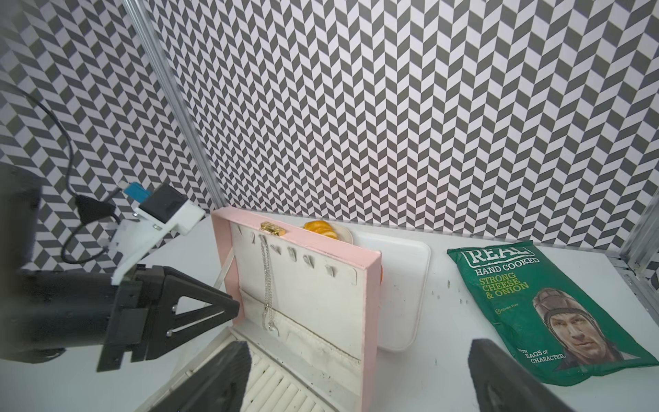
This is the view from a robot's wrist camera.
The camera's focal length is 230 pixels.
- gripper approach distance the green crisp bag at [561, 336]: 16.0 cm.
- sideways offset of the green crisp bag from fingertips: Right 30.3 cm.
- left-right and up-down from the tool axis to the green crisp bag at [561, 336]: Right 30.3 cm, down 20.2 cm.
